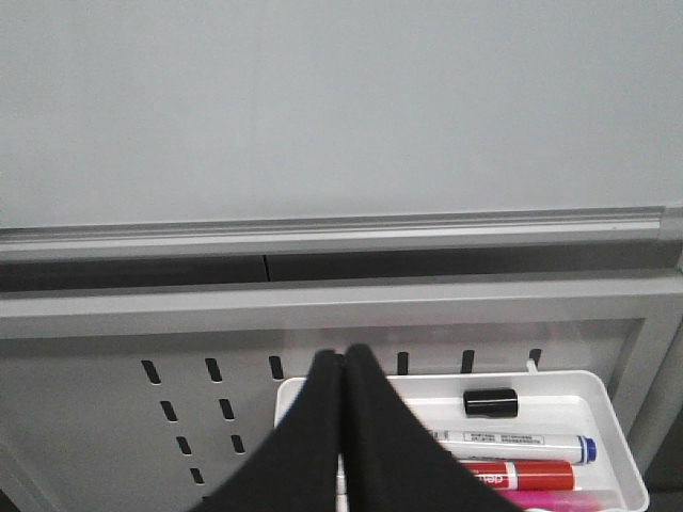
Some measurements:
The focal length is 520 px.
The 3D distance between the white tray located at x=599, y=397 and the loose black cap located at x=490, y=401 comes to 0.06 metres.
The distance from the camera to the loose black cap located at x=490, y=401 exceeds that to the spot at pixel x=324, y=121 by 0.11 metres.
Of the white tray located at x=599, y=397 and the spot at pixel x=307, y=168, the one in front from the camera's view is the spot at pixel x=307, y=168.
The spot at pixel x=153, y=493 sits 0.43 metres from the camera.
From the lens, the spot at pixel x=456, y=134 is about 0.23 metres away.
